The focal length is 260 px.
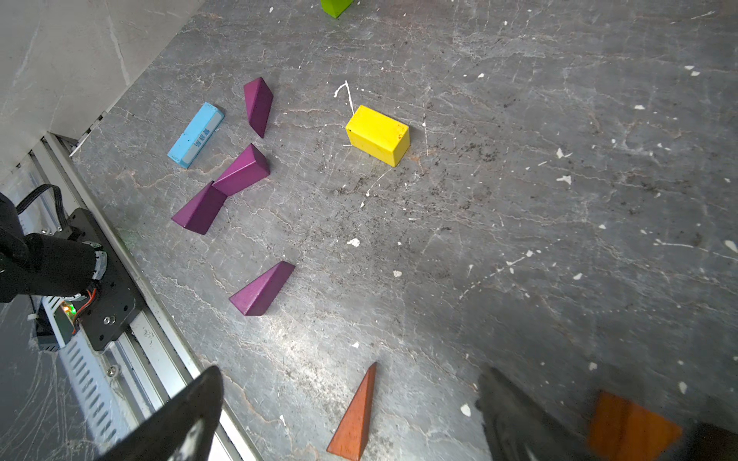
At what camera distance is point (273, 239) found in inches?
11.23

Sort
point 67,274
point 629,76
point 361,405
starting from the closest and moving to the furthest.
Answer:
point 361,405
point 629,76
point 67,274

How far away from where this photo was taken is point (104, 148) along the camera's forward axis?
39.9cm

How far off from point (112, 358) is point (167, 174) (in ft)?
0.709

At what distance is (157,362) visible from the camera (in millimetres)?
277

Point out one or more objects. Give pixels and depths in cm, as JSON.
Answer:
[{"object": "orange-brown wedge", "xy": [355, 415], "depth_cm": 19.3}]

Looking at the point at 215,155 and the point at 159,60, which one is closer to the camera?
the point at 215,155

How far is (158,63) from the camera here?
42.8 centimetres

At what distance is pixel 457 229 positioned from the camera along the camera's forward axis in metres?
0.241

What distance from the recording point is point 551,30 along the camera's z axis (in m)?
0.275

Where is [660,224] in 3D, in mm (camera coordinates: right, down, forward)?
(243, -5, 206)

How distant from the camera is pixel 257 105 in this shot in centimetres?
31.8

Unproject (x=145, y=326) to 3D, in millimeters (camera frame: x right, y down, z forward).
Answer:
(-239, 102, 293)

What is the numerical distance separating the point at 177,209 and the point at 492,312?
373mm

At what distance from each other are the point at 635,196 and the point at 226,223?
0.398 meters

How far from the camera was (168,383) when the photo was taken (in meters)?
0.268

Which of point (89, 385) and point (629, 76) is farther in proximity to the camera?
point (89, 385)

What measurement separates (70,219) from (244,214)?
0.272m
